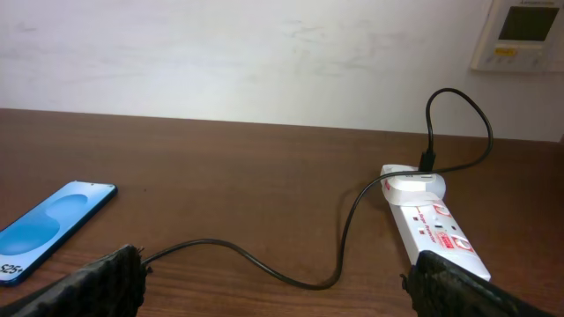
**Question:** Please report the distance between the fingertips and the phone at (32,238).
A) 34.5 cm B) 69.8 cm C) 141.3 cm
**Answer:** A

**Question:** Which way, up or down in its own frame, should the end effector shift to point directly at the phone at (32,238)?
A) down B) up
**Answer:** A

